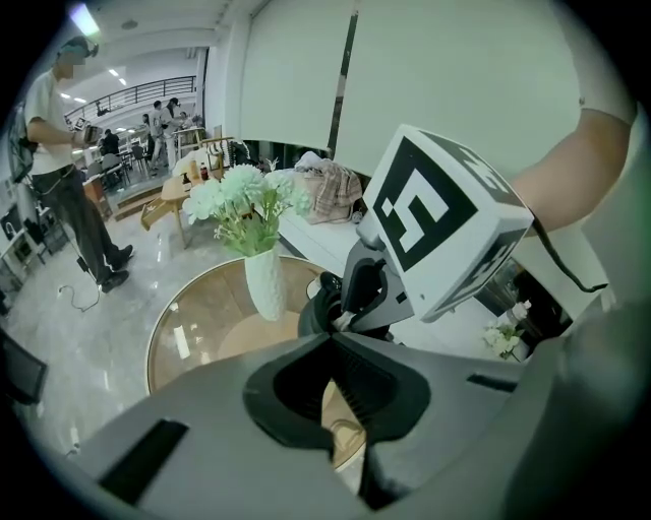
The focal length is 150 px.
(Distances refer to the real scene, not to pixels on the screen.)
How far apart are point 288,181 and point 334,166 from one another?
0.678 meters

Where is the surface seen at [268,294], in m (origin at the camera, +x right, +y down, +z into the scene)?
(-0.110, 0.067, 0.274)

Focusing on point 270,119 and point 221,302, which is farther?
point 270,119

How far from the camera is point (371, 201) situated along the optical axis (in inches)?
4.68

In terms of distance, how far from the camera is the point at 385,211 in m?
0.110

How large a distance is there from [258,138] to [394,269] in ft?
6.195

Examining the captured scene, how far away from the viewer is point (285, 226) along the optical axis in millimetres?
1134

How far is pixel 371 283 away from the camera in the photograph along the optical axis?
18.8 cm

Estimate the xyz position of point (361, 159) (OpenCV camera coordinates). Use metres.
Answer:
(0.184, -0.525, 0.727)

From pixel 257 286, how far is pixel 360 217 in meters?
0.795

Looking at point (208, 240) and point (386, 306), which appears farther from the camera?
point (208, 240)

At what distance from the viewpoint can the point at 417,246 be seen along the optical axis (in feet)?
0.310

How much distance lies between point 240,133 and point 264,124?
2.603 feet

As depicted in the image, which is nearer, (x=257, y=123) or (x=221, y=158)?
(x=221, y=158)

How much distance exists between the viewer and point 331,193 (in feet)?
2.481

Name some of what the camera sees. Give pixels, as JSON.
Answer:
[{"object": "teapot", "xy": [314, 311]}]

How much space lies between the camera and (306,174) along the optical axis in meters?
0.736

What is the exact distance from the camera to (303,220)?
91.1 cm
